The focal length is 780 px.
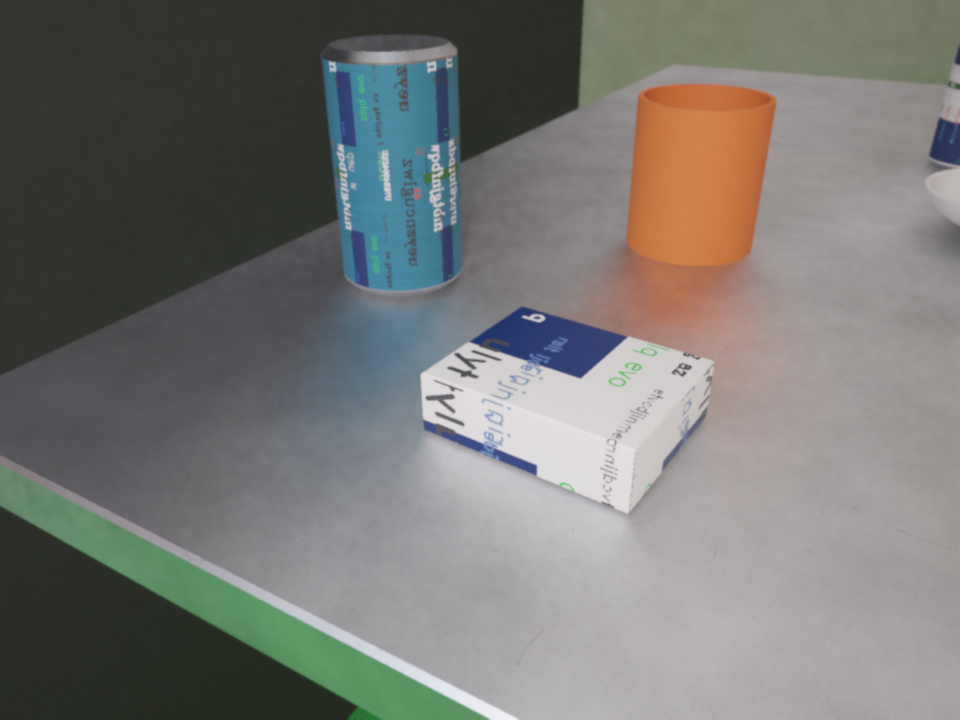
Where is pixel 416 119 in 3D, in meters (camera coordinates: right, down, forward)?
(-0.030, -0.113, 0.369)

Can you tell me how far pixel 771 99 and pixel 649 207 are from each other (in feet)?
0.281

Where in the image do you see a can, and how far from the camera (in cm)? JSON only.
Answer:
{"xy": [396, 160], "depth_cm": 37.6}

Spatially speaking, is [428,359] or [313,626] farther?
[428,359]

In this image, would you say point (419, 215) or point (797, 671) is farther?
point (419, 215)

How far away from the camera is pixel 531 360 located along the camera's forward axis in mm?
301

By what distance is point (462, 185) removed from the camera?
584 millimetres

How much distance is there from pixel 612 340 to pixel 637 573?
0.104 meters

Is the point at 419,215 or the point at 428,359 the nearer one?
the point at 428,359

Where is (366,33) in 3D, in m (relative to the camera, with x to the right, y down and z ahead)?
(-0.102, -0.295, 0.708)

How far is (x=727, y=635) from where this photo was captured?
219 millimetres

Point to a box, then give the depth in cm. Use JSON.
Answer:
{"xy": [569, 403], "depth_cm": 27.4}

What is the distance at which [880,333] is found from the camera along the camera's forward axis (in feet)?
1.225

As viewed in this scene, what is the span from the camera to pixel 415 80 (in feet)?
1.184

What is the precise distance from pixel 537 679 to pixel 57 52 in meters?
0.466

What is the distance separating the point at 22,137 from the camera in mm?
468

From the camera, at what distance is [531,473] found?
0.282m

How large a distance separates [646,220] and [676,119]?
0.198 feet

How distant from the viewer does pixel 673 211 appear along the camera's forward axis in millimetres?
436
